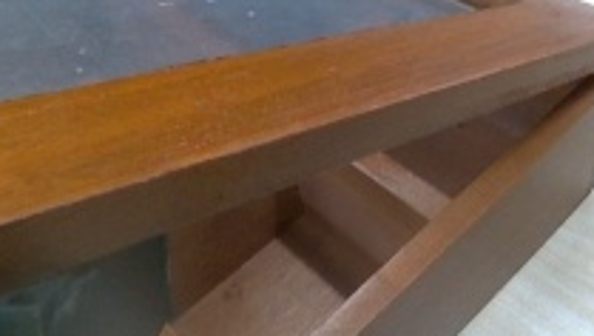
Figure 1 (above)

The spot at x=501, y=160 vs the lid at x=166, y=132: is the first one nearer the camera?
no
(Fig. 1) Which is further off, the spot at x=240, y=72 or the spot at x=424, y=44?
the spot at x=424, y=44
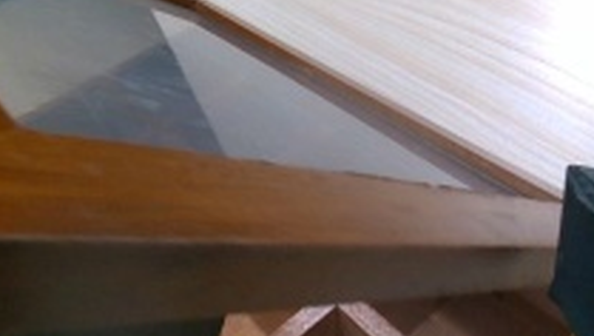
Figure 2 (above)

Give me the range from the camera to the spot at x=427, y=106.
approximately 333 mm
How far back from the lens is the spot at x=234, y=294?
approximately 72 mm
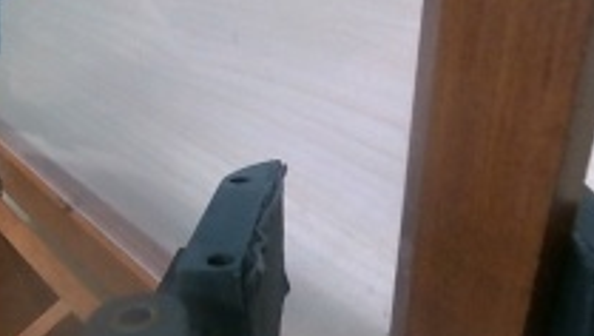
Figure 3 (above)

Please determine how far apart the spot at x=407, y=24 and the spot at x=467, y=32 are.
approximately 10 mm
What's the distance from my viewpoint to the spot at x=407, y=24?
approximately 78 mm
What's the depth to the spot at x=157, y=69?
approximately 142 mm
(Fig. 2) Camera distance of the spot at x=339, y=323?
approximately 194 mm
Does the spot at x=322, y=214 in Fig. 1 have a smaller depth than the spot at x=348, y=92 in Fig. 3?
no
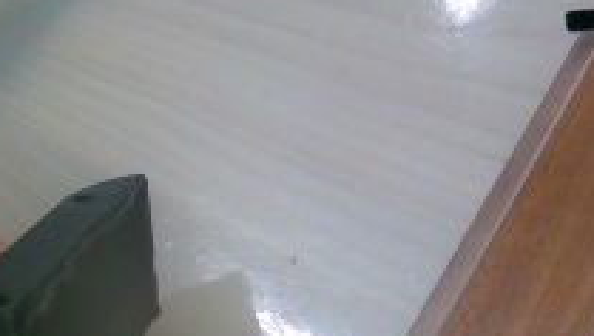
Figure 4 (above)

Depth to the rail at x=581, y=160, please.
approximately 85 mm
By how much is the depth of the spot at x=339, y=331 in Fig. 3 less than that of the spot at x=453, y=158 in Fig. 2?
129 mm
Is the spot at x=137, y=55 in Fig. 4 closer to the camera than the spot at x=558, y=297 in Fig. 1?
no
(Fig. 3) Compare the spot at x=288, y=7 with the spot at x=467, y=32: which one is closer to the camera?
the spot at x=467, y=32
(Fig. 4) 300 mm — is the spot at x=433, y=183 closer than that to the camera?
yes
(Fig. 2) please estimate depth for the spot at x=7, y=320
approximately 57 mm
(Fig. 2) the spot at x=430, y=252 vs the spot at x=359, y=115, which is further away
the spot at x=359, y=115
